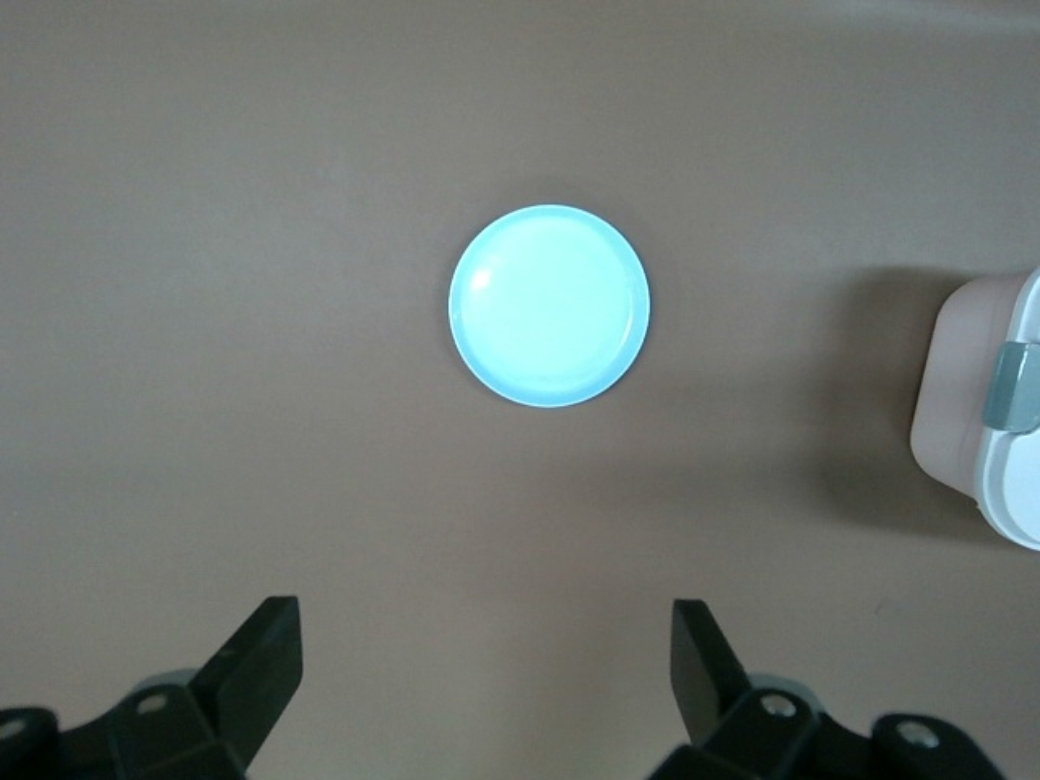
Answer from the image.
Range to the light blue plate at [550, 293], in centimeters? Answer in JSON. Answer: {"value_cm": 59.2}
Looking at the picture, what's the actual width of the light blue plate at [550, 293], in centimeters? Answer in JSON. Answer: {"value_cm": 18.6}
